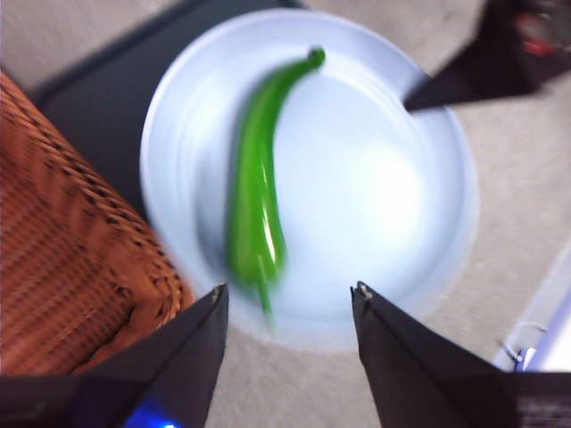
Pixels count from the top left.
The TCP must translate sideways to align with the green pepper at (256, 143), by 2 cm to the left.
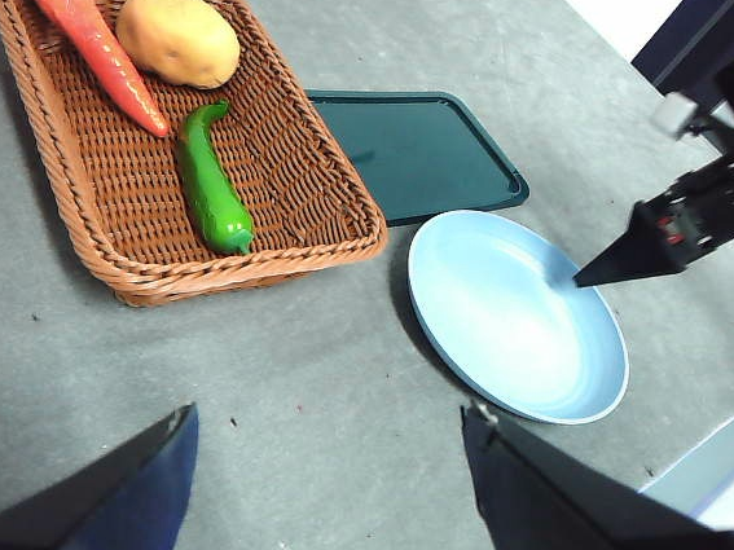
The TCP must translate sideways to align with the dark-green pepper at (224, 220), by 7 cm to the left.
